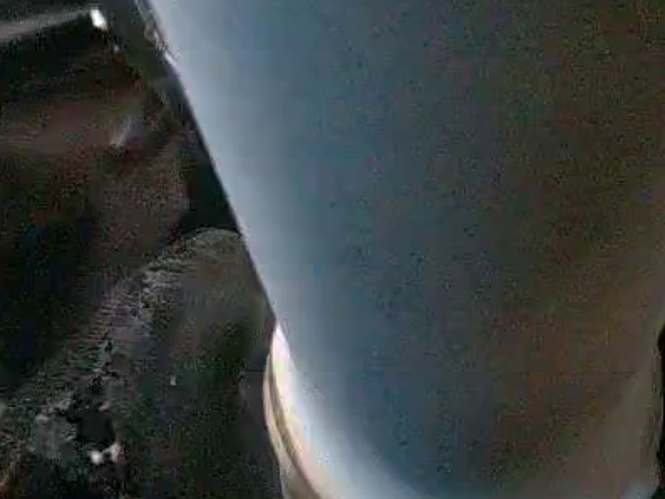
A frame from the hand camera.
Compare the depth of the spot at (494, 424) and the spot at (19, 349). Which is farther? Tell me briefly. the spot at (19, 349)
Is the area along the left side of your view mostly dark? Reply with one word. Yes
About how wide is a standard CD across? A standard CD is about 12 centimetres across.
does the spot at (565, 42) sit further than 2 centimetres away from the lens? Yes
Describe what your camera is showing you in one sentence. A large, smooth, bluish-grey object with a shiny left edge fills most of the blurry close-up view, with dark, rough-looking surfaces behind it on the left.
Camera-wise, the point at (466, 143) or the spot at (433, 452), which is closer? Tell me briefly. The point at (466, 143) sits closer.
